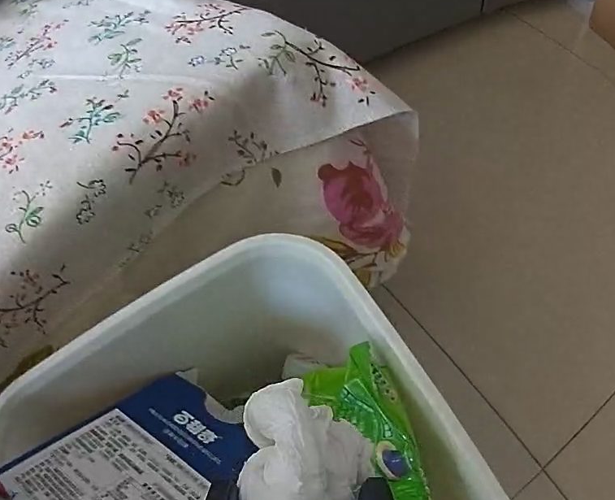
what depth is the spot at [586, 106] at
[A] 32.5 centimetres
[B] 68.5 centimetres
[C] 144.4 centimetres
[D] 15.4 centimetres
[B] 68.5 centimetres

what depth is the spot at [28, 83] at
[A] 30.1 centimetres
[B] 65.2 centimetres
[C] 141.0 centimetres
[A] 30.1 centimetres

what depth is the spot at [60, 480] at
[A] 30.2 centimetres
[B] 71.6 centimetres
[C] 19.6 centimetres
[D] 46.5 centimetres
[C] 19.6 centimetres

what depth is the spot at [294, 110] at
[A] 8.2 centimetres
[B] 19.1 centimetres
[C] 29.2 centimetres
[D] 12.5 centimetres
[C] 29.2 centimetres

